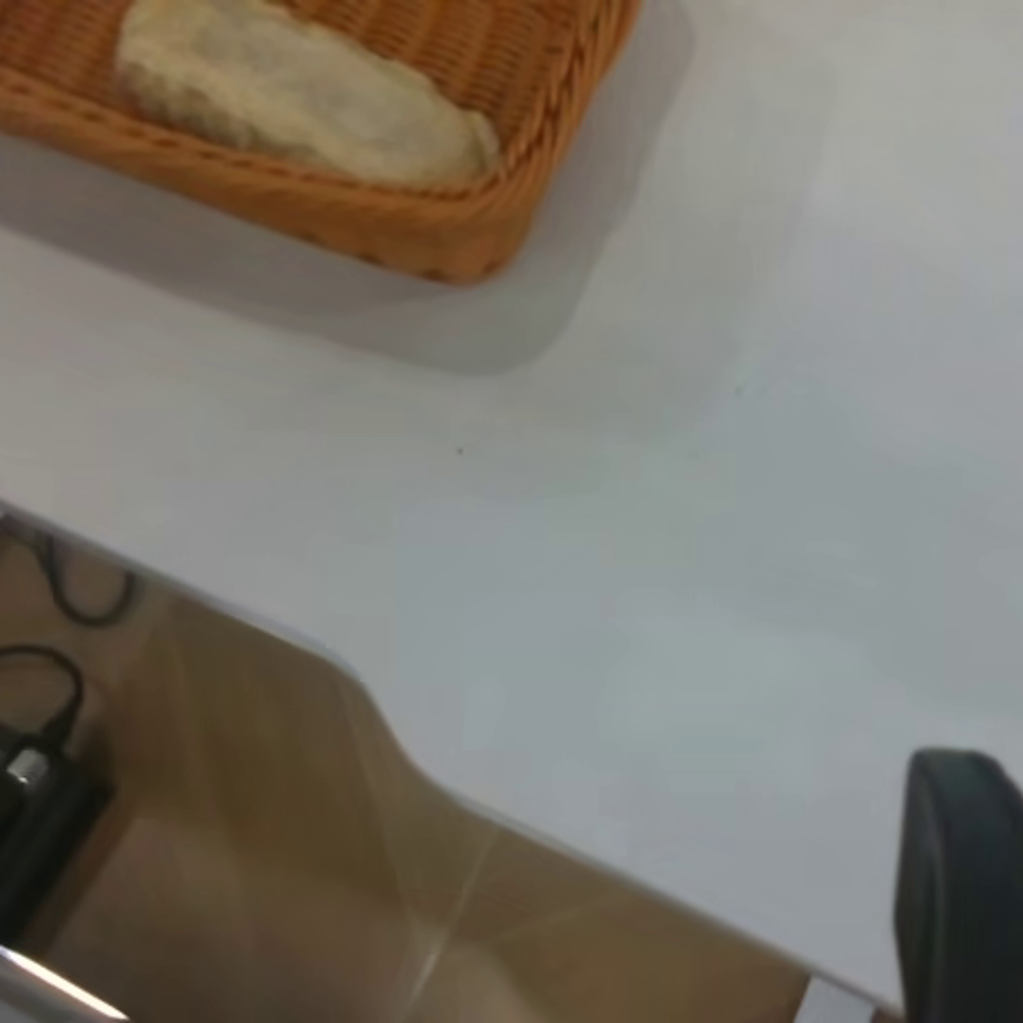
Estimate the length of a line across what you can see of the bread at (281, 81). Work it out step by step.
Physical size ≈ 13.4 cm
Edge pixels: (121, 40), (498, 138)
Size in the image = √((498 - 121)² + (138 - 40)²) = 390 px
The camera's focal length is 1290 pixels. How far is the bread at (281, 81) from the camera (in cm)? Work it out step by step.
Depth = focal length · physical size / size in the image = 1290 · 13.4 / 390 = 44.3 cm
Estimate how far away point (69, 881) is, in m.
1.23
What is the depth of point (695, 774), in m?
0.41
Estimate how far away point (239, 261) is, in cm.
48.4
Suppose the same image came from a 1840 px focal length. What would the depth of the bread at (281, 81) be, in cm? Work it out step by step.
Depth = focal length · physical size / size in the image = 1840 · 13.4 / 390 = 63.2 cm
